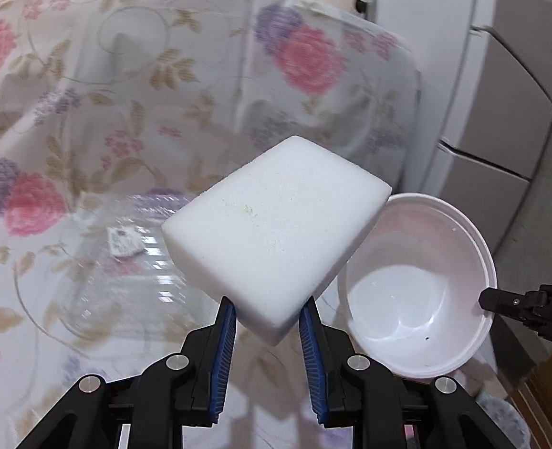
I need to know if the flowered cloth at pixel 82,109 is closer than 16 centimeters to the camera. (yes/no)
no
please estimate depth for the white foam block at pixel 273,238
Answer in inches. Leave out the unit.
5.2
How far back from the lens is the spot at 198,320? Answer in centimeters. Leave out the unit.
23.7
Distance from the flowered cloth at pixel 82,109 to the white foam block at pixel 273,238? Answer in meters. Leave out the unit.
0.320
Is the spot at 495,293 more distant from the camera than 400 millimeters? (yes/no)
no
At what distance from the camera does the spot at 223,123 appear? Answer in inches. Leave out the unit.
14.7
